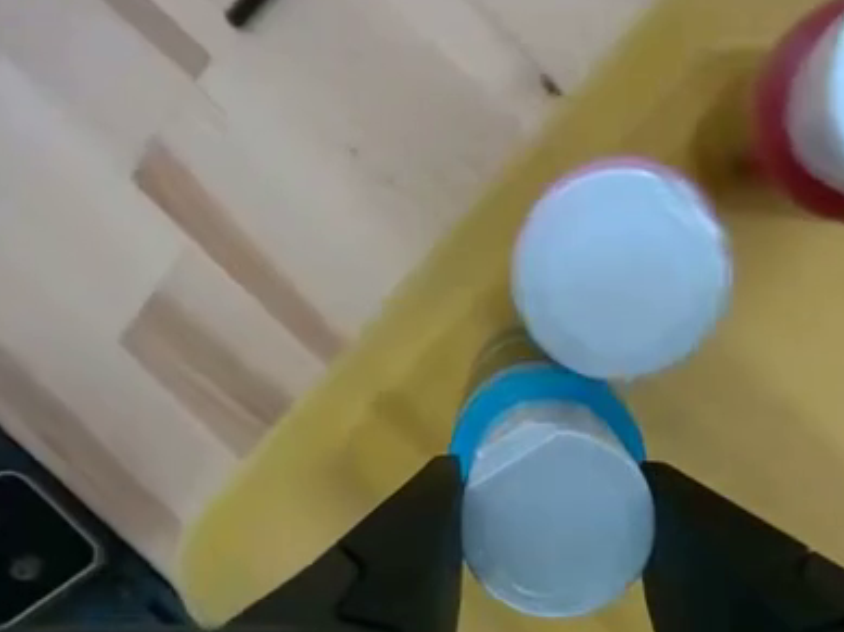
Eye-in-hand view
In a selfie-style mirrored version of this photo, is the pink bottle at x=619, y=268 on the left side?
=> Yes.
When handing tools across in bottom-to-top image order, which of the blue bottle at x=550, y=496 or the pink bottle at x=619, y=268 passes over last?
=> The pink bottle.
